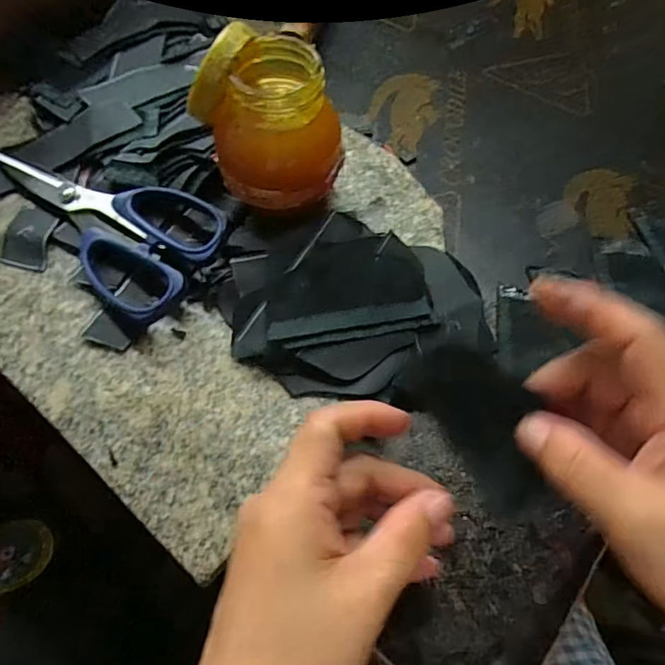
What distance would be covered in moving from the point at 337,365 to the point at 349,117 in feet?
0.74

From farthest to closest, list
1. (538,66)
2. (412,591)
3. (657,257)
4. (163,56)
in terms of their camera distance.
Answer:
(538,66) > (163,56) > (657,257) > (412,591)

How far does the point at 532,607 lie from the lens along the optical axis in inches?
9.97

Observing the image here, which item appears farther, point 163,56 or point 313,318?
point 163,56

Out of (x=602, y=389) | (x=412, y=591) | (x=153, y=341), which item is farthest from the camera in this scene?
(x=153, y=341)

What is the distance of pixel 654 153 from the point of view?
394 millimetres

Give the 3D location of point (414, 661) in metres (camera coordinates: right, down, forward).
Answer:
(0.039, 0.155, 0.243)

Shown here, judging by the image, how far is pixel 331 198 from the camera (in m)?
0.34

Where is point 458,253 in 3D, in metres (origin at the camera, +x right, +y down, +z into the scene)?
(0.085, -0.053, 0.348)

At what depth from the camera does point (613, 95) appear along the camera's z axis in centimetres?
42.0

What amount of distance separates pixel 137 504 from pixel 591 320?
22.3 cm

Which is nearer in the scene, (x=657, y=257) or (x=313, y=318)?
(x=313, y=318)

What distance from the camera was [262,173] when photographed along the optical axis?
0.29 meters

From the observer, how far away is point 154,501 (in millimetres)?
256

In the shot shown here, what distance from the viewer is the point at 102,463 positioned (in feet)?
0.86

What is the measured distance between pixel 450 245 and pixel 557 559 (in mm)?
198

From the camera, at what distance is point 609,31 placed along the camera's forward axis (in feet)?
1.49

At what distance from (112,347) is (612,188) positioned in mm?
355

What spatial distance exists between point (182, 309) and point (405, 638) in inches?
8.26

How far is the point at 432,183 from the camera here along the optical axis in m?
0.38

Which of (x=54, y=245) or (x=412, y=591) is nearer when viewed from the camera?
(x=412, y=591)

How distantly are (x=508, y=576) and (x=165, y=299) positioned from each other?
23.0 centimetres

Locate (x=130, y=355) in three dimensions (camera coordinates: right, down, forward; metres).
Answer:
(-0.113, 0.013, 0.290)
